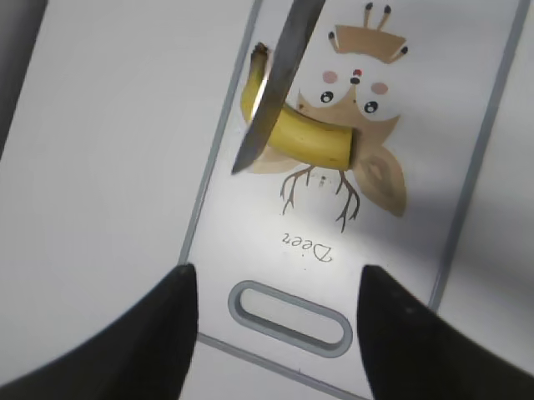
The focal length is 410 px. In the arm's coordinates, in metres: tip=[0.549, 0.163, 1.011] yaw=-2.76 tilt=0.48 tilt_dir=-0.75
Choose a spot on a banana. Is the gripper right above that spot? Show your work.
Banana: pixel (314, 142)
Going straight down, the gripper lands at: (332, 245)
Gap right in the image ~ -0.011 m
Gap up in the image ~ 0.080 m
Image right, in the arm's axes = (cos(yaw), sin(yaw)) = (cos(-2.76), sin(-2.76)) = (-0.928, -0.372)
Image up, in the arm's axes = (-sin(yaw), cos(yaw)) = (0.372, -0.928)
Move = gap right * image right + gap up * image up = -0.011 * (-0.928, -0.372) + 0.080 * (0.372, -0.928) = (0.040, -0.070) m
Target = tip + move = (0.549, 0.163) + (0.040, -0.070) = (0.589, 0.093) m
Length of the move = sqrt(0.040**2 + (-0.070)**2) = 0.081 m
Lined up (within 0.02 m)? 0.081 >= 0.02, so no
